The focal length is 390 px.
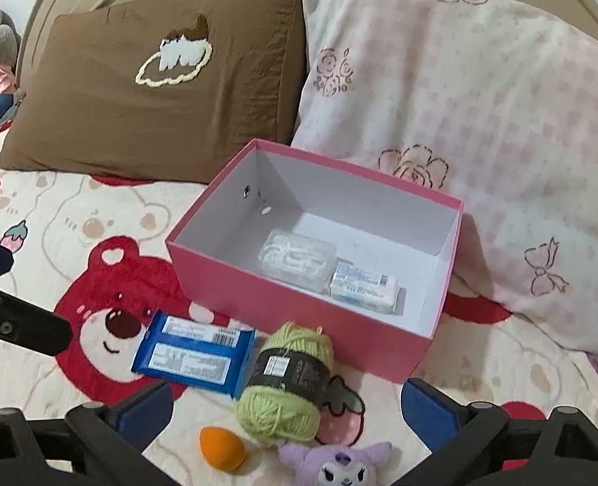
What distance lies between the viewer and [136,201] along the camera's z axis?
59.0cm

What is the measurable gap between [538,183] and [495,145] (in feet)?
0.23

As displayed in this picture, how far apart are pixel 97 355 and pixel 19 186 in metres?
0.47

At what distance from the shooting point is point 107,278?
0.49 meters

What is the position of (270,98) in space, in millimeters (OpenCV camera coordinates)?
(-40, -212, 544)

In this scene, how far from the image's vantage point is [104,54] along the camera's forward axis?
0.62 m

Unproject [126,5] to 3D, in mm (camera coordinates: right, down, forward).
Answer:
(-338, -499, 636)

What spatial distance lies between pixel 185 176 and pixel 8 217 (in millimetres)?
354

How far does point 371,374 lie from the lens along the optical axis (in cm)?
41.0

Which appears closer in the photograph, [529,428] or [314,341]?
[529,428]

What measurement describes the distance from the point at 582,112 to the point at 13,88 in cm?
145.7

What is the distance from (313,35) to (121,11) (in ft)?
1.41

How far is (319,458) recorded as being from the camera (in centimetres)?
30.7

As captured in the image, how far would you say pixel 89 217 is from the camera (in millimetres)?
572

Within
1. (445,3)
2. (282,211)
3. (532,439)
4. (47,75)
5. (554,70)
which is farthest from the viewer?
(47,75)

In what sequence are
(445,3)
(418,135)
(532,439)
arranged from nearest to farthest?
1. (532,439)
2. (445,3)
3. (418,135)

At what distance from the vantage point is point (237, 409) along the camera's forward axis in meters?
0.34

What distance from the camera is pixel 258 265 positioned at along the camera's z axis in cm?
51.1

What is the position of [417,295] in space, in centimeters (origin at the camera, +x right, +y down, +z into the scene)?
(15.1, 6.4, 48.3)

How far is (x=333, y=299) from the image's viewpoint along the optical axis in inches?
18.72

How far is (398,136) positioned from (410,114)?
0.04 metres

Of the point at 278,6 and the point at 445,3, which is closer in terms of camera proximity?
the point at 445,3

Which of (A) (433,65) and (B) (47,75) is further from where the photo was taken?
(B) (47,75)
